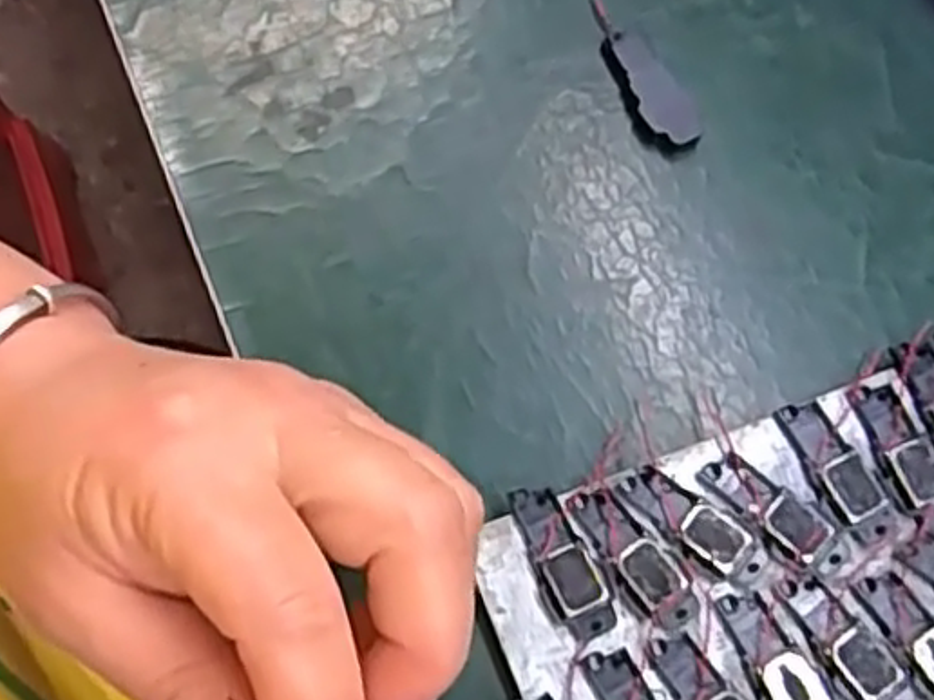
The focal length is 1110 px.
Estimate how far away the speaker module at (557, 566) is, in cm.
27.0
